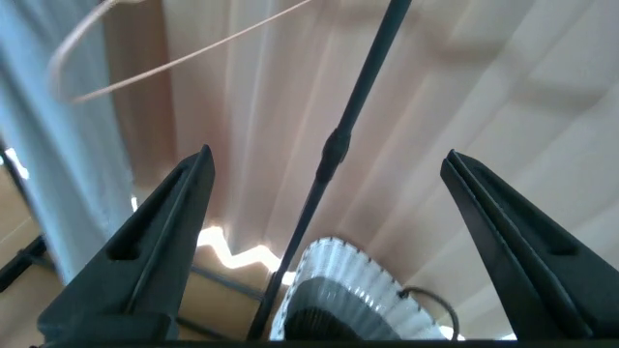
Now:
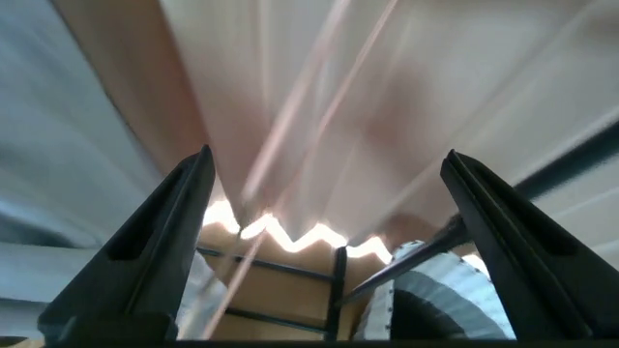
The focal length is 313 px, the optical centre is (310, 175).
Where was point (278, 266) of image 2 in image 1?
[212, 276]
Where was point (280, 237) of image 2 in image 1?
[221, 249]
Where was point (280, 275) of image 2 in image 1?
[213, 286]
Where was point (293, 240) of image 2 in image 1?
[232, 253]
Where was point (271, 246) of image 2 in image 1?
[210, 258]
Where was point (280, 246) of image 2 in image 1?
[219, 259]
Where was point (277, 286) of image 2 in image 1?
[206, 296]
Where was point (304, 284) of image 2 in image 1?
[234, 299]
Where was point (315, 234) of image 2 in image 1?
[255, 255]
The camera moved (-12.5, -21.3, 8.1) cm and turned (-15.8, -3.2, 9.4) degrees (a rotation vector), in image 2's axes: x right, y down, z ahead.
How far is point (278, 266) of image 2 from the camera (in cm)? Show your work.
In image 1: (212, 276)
Lens distortion: small
Corrected for the turn = (212, 276) rotated by (15.8, 3.2, -9.4) degrees = (245, 198)
Disparity in y = 198 - 266 = -68 px
Pixels from centre = 198 - 175 = 23 px
Depth = (focal length × move down - pixels from centre × move ahead) / disparity = (313 × (-21.3) - 23 × 8.1) / (-68) = (-6666.9 - 186.3) / (-68) = -6853.2 / (-68) = 100.8 cm
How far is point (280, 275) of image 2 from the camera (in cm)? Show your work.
In image 1: (213, 286)
Lens distortion: small
Corrected for the turn = (213, 286) rotated by (15.8, 3.2, -9.4) degrees = (248, 207)
Disparity in y = 207 - 275 = -68 px
Pixels from centre = 207 - 175 = 32 px
Depth = (focal length × move down - pixels from centre × move ahead) / disparity = (313 × (-21.3) - 32 × 8.1) / (-68) = (-6666.9 - 259.2) / (-68) = -6926.1 / (-68) = 101.9 cm
